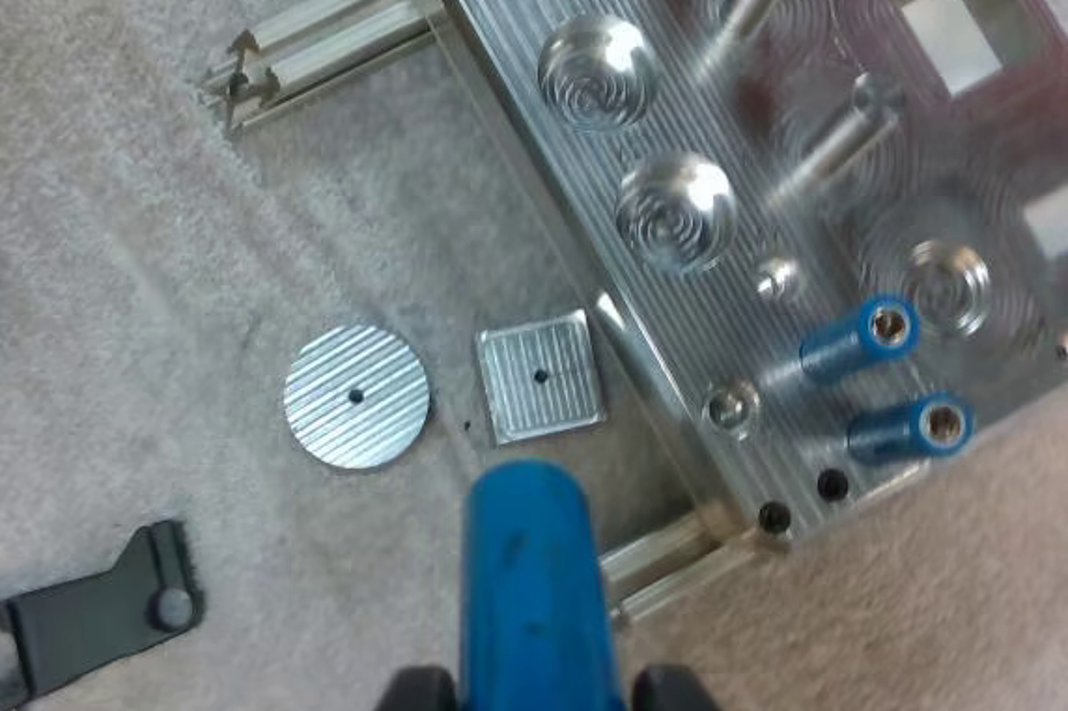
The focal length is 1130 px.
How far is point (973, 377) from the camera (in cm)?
37.5
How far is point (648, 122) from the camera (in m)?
0.377
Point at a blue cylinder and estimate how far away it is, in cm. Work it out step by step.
Location: (878, 331)
Edge pixels: (849, 314), (869, 367)
Size in the image = sqrt((869 - 849)^2 + (367 - 314)^2) = 57 px
Real size: about 1.6 cm
Depth = focal length * real size / size in the image = 1130 * 1.6 / 57 = 31.7 cm
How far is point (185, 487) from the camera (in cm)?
40.7
